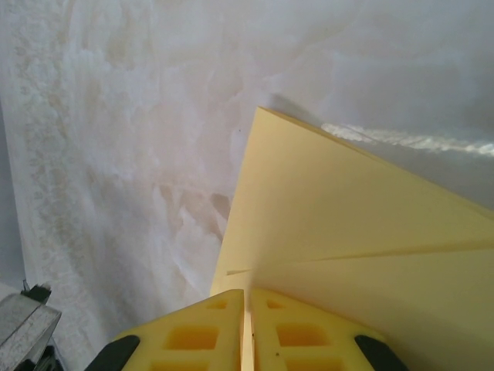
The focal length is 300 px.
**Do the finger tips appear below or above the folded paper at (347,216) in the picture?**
In the picture, the finger tips are below the folded paper at (347,216).

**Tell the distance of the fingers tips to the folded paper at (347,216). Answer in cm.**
I estimate 4.4 centimetres.

